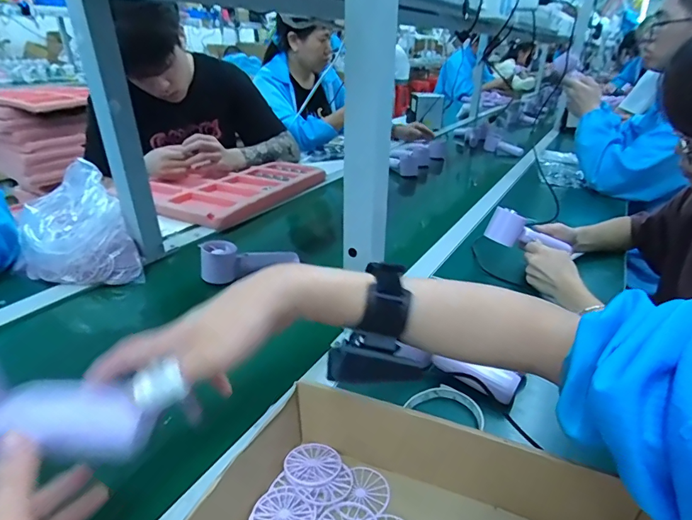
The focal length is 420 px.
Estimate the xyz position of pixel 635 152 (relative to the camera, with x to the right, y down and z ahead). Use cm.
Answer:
(79.9, -29.4, 112.8)

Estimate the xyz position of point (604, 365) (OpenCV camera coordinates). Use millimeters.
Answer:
(162, 66, 251)

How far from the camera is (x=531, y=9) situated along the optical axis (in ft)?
2.547

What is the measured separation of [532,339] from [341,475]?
208mm

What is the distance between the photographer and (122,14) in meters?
0.952

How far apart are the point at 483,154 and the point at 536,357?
4.730 feet

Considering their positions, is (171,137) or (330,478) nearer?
(330,478)

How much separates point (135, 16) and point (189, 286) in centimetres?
59.5

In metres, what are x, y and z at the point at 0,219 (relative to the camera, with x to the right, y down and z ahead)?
(-0.565, -0.064, 0.743)

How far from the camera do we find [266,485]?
37.2 centimetres

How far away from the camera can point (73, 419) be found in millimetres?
290

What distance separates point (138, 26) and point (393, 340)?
3.203 feet

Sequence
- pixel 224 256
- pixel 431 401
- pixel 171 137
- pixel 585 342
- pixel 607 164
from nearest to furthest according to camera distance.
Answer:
pixel 585 342
pixel 431 401
pixel 224 256
pixel 607 164
pixel 171 137

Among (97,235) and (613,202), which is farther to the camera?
(613,202)

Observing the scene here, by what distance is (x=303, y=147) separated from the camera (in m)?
1.428

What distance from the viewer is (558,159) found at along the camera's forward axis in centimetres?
152.6

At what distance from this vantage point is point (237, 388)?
0.386 metres

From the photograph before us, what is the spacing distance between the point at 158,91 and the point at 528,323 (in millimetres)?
1094

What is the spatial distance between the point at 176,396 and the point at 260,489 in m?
0.153

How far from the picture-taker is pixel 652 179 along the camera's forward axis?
3.542ft

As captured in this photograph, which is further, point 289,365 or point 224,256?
point 224,256

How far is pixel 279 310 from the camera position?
0.977 feet

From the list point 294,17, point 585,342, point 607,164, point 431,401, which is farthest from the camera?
point 607,164
